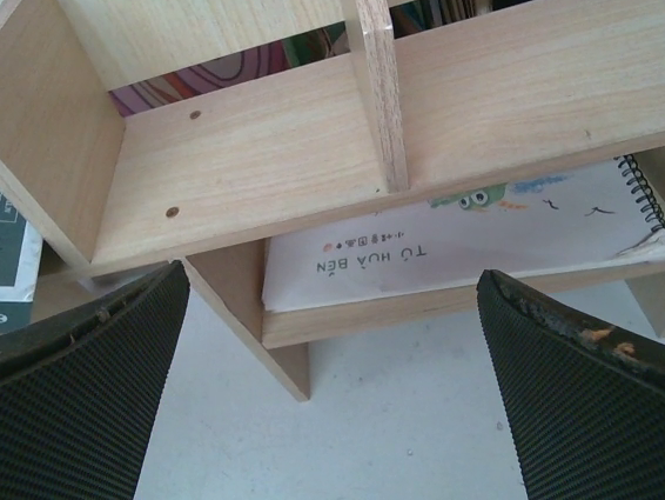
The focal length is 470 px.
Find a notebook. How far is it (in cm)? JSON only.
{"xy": [592, 217], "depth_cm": 32.0}
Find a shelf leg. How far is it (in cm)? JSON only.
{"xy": [224, 275], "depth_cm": 31.3}
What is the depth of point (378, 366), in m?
0.445
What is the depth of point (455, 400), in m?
0.407
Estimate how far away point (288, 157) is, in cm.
27.7
